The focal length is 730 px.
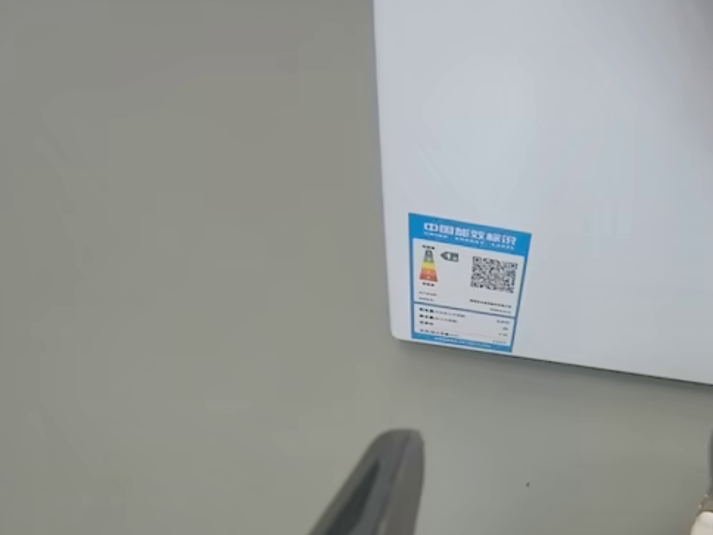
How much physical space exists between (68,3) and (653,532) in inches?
29.33

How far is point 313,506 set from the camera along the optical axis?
1.416 ft

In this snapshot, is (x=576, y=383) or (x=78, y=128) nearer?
(x=576, y=383)

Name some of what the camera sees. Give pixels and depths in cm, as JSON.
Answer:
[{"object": "white washing machine", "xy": [671, 205], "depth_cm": 33.0}]

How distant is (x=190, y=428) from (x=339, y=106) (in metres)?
0.334

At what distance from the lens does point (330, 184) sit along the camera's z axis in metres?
0.618

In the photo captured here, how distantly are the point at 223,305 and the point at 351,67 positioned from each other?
0.993ft

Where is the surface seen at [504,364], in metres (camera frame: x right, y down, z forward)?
(0.097, 0.066, 0.480)

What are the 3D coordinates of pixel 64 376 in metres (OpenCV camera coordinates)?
(-0.178, 0.072, 0.514)

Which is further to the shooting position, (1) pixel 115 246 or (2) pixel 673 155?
(1) pixel 115 246

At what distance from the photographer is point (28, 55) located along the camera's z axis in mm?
762

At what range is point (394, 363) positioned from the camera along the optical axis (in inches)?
19.41

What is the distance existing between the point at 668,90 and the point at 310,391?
298 millimetres

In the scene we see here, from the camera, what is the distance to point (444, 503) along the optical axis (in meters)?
0.420

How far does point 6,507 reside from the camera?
1.495ft

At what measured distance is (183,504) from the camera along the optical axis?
44.3 centimetres

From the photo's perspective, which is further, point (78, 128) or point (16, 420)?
point (78, 128)

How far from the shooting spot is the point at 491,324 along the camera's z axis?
0.439 m
